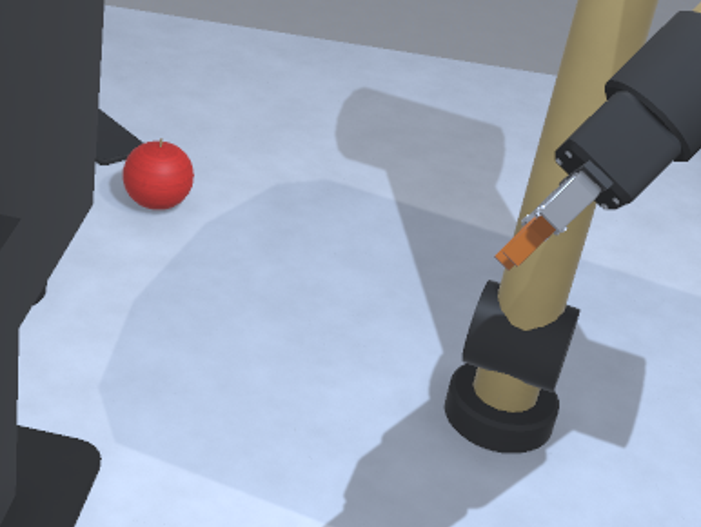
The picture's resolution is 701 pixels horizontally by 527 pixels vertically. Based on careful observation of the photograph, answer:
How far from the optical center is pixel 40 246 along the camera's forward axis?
1093mm

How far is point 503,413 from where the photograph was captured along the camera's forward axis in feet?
4.009

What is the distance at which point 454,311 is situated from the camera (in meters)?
1.406

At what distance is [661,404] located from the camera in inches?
52.32

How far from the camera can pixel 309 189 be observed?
1567 mm

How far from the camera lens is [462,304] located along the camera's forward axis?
4.655 ft

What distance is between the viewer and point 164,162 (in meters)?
1.436

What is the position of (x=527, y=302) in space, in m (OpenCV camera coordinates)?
(0.154, 0.034, 1.163)

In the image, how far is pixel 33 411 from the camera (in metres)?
1.174

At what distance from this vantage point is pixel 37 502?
3.514ft

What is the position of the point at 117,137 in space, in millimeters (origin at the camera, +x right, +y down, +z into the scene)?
(-282, -153, 1584)
